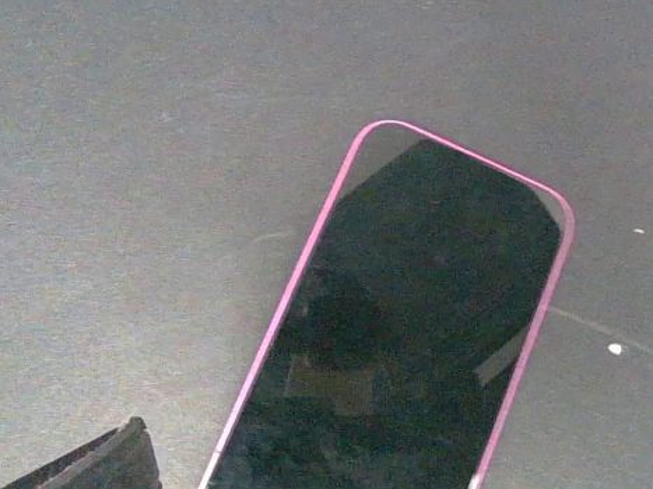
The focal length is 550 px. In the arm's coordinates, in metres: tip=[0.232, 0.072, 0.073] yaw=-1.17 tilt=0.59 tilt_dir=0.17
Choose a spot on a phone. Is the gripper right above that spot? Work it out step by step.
Phone: at (339, 486)
Going straight down, the gripper lands at: (375, 411)
Gap right in the picture ≈ -0.010 m
Gap up in the picture ≈ -0.022 m
Picture right, in the arm's axes = (cos(yaw), sin(yaw)) = (cos(-1.17), sin(-1.17)) = (0.390, -0.921)
Picture up, in the arm's axes = (-sin(yaw), cos(yaw)) = (0.921, 0.390)
Move = gap right * picture right + gap up * picture up = -0.010 * (0.390, -0.921) + (-0.022) * (0.921, 0.390) = (-0.024, 0.001) m
Goal = tip + move = (0.232, 0.072) + (-0.024, 0.001) = (0.208, 0.073) m
Distance to move = sqrt((-0.024)^2 + 0.001^2) = 0.024 m
Lined up (within 0.02 m)? 0.024 >= 0.02, so no
